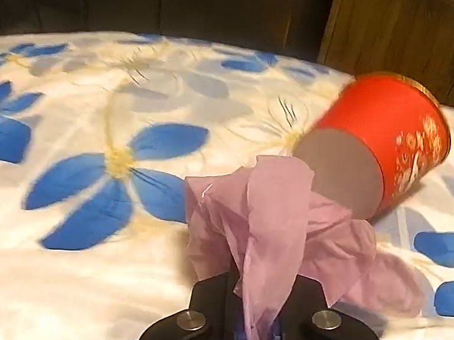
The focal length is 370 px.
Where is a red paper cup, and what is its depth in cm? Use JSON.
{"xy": [382, 136], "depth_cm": 16.2}
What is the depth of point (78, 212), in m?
0.154
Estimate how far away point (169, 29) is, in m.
0.849
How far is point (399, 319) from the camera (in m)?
0.142
